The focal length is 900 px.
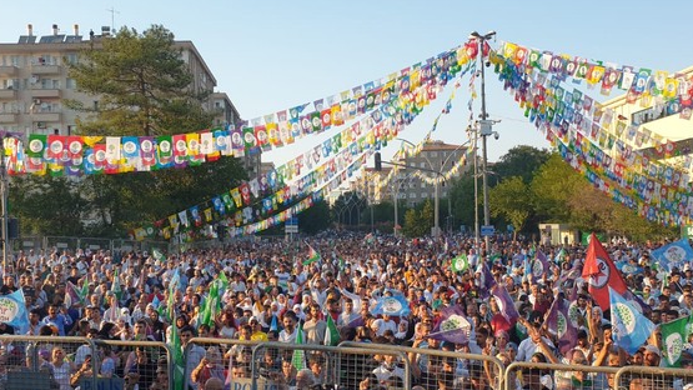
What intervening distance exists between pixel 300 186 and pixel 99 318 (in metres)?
13.1

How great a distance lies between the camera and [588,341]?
12.4m

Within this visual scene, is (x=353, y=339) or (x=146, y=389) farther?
(x=353, y=339)

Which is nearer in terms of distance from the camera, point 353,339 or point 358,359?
point 358,359

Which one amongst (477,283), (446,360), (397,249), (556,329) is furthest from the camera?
(397,249)

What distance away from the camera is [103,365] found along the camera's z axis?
8.73 m

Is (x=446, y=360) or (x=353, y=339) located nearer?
(x=446, y=360)

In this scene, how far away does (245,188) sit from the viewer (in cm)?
2833

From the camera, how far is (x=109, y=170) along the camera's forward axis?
23411 millimetres

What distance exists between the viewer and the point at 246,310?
54.0 ft

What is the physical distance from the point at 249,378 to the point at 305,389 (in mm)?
527

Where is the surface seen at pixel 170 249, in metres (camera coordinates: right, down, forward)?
(-8.29, 2.56, 42.21)

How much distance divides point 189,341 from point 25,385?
1624 mm

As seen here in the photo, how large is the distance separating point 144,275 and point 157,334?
9935 mm

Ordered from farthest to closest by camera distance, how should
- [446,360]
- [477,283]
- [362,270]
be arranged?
1. [362,270]
2. [477,283]
3. [446,360]

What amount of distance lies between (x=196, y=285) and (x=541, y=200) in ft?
184

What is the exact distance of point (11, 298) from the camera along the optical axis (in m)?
13.0

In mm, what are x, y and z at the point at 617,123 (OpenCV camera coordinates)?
(7415, -1961, 24860)

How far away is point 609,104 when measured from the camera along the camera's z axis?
203ft

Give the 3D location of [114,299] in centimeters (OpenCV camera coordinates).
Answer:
(-452, 203, 1739)

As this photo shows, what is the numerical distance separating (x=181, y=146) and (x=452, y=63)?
726 centimetres

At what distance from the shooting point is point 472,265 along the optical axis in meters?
28.4

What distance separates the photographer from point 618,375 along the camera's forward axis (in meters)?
6.54
